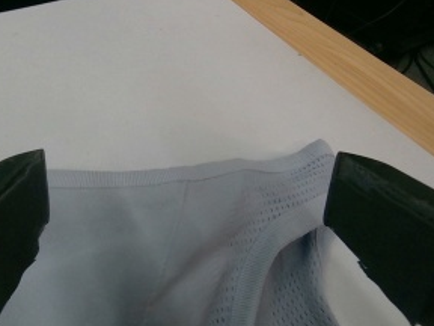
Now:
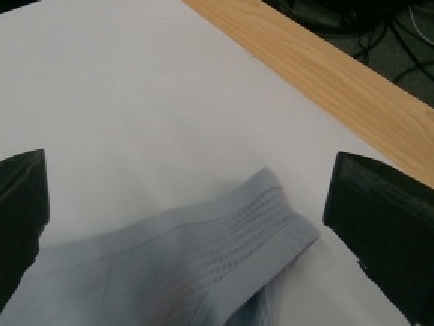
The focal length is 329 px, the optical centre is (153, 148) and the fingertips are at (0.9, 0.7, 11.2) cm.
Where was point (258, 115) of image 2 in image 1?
[305, 103]
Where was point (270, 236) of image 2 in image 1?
[324, 190]
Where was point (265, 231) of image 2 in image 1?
[320, 186]
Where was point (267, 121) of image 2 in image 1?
[313, 108]
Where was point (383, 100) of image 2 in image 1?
[419, 105]
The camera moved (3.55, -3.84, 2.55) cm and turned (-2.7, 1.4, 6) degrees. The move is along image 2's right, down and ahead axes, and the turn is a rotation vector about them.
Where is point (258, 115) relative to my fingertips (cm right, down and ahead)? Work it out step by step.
Match in image 1: (305, 103)
Lens distortion: small
Without the rotation = (305, 103) rotated by (2.7, -1.4, -6) degrees = (290, 72)
Shift in y = 72 - 115 = -43 px
Pixels from centre = 72 - 148 = -76 px
Depth = (focal length * move down - pixels from centre * move ahead) / shift = (329 * (-3.84) - (-76) * 2.55) / (-43) = (-1263.36 - (-193.8)) / (-43) = -1069.56 / (-43) = 24.9 cm
Right of the camera = (x - centre x) * depth / focal length = (258 - 153) * 24.9 / 329 = 7.9 cm
Down from the camera = (y - centre y) * depth / focal length = (115 - 148) * 24.9 / 329 = -2.5 cm
Offset = (right, down, depth) - fingertips = (7.9, -2.5, 24.9) - (0.9, 0.7, 11.2) = (7.0, -3.2, 13.7) cm
Between the fingers? no
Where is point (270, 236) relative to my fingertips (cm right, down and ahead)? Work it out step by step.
Match in image 1: (324, 190)
Lens distortion: small
Without the rotation = (324, 190) rotated by (2.7, -1.4, -6) degrees = (316, 157)
Shift in y = 157 - 236 = -79 px
Pixels from centre = 157 - 148 = 9 px
Depth = (focal length * move down - pixels from centre * move ahead) / shift = (329 * (-3.84) - 9 * 2.55) / (-79) = (-1263.36 - 22.95) / (-79) = -1286.31 / (-79) = 16.3 cm
Right of the camera = (x - centre x) * depth / focal length = (270 - 153) * 16.3 / 329 = 5.8 cm
Down from the camera = (y - centre y) * depth / focal length = (236 - 148) * 16.3 / 329 = 4.4 cm
Offset = (right, down, depth) - fingertips = (5.8, 4.4, 16.3) - (0.9, 0.7, 11.2) = (4.9, 3.7, 5.1) cm
Between the fingers? no
